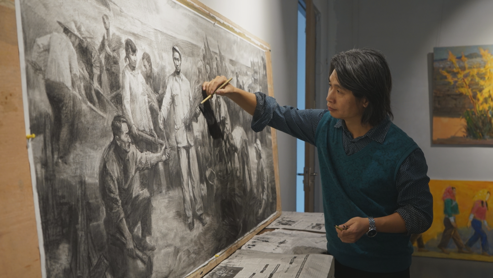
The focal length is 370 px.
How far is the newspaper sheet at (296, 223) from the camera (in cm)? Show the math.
Opposite edges: (266, 226), (325, 231)
Physical size ≈ 31.6 cm
Size in the image = √((325 − 266)² + (231 − 226)²) = 59 px
Distance = focal length × physical size ÷ size in the image = 370 × 31.6 ÷ 59 = 198.2 cm
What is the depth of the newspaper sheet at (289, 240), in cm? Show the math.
Opposite edges: (242, 246), (327, 253)
Physical size ≈ 37.0 cm
Size in the image = √((327 − 242)² + (253 − 246)²) = 85 px
Distance = focal length × physical size ÷ size in the image = 370 × 37.0 ÷ 85 = 161.1 cm
